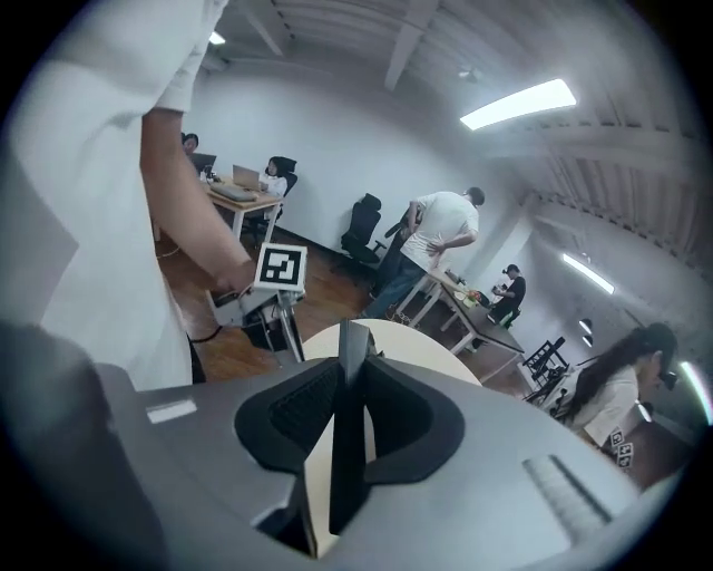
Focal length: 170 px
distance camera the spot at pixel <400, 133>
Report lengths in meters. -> 1.8 m
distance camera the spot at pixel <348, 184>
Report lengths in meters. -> 2.2 m
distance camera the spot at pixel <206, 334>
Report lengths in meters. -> 0.9 m
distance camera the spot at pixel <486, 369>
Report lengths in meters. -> 2.1 m
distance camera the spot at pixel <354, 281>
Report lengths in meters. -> 2.3 m
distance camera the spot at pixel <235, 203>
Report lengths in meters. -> 1.0 m
